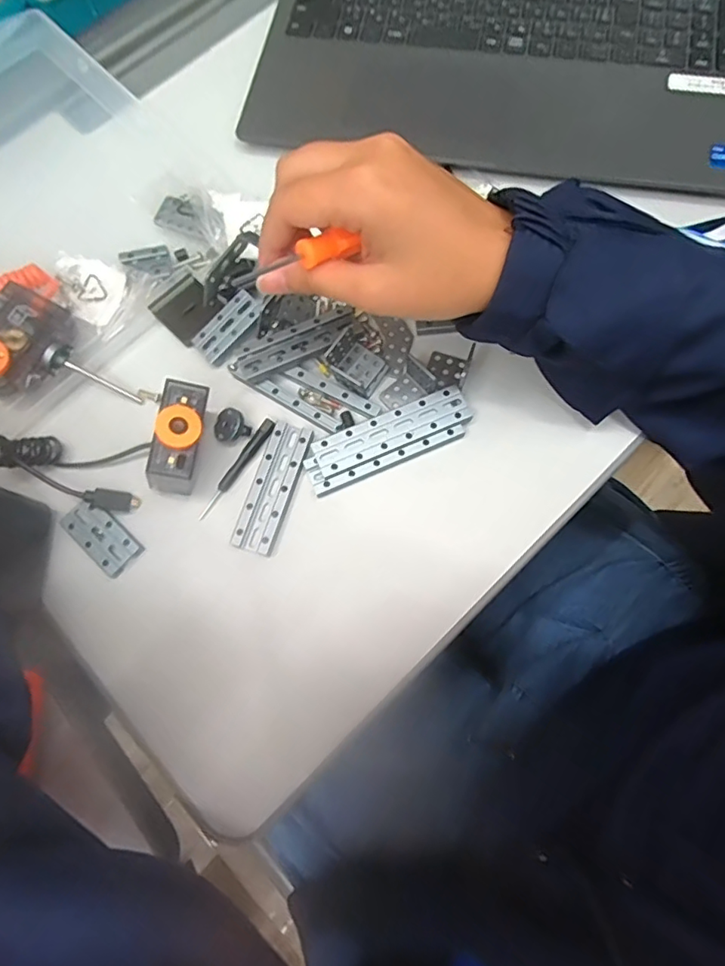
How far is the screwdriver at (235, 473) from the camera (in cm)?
31.7
